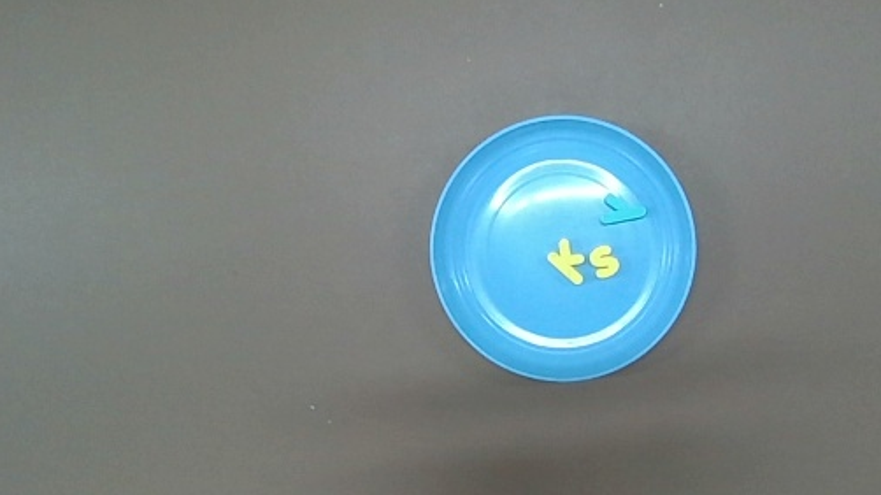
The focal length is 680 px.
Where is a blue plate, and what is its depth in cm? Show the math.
Pixel: (564, 229)
Edge pixels: (430, 248), (695, 248)
Apparent span = 695 - 430 = 265 px
Actual span ≈ 19.8 cm
Distance from the camera = focal length * actual span / apparent span = 680 * 19.8 / 265 = 50.8 cm
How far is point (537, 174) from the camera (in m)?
0.52
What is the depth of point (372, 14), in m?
0.52
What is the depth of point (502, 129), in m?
0.52
